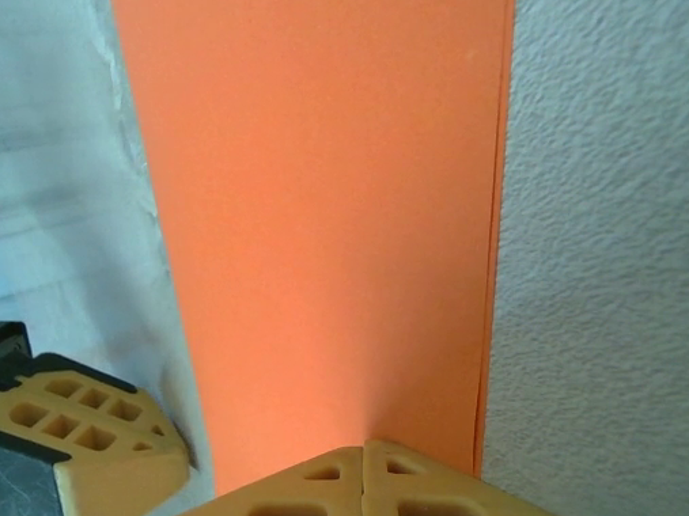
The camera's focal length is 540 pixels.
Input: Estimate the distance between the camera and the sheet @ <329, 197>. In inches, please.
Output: The depth is 3.0 inches.
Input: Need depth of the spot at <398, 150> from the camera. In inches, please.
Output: I'd estimate 2.5 inches.
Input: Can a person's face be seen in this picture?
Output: No, no face is visible.
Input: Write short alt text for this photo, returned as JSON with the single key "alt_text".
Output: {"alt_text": "A flat orange rectangular item on a pale surface, seen from above with gripper fingers at the bottom edge"}
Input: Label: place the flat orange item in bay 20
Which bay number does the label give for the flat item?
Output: The label says it should go in bay 20.
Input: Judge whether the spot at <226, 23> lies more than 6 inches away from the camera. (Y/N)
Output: N.
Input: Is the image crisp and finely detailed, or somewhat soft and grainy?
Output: Somewhat soft and grainy
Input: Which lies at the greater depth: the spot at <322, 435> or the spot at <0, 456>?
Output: The farther one is the spot at <0, 456>.
